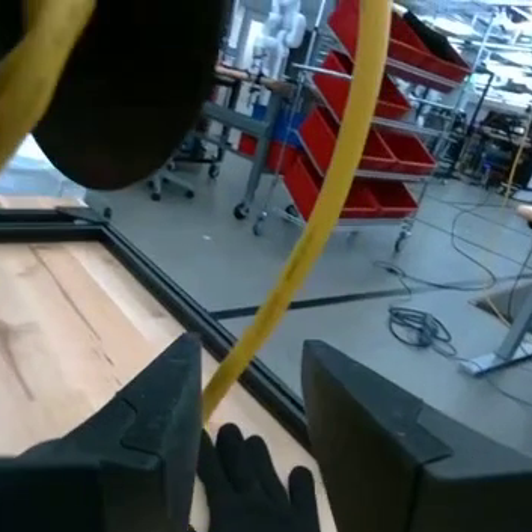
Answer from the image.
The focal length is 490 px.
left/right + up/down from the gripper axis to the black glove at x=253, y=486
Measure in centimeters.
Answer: right by 1.9 centimeters / down by 19.2 centimeters
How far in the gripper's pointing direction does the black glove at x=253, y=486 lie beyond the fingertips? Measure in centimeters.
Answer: 16.1 centimeters
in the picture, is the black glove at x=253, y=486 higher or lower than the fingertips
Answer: lower
